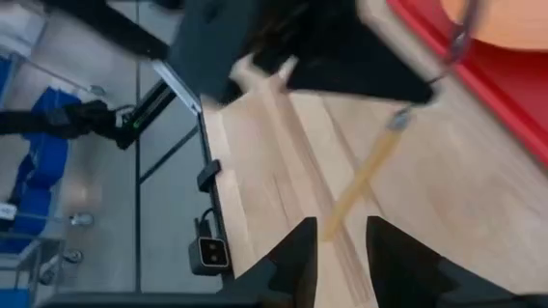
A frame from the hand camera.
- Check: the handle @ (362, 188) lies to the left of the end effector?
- No.
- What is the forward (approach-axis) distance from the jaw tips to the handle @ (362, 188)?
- Close to 240 mm.
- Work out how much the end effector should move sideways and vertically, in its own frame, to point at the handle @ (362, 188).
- Move 50 mm right and 86 mm down.
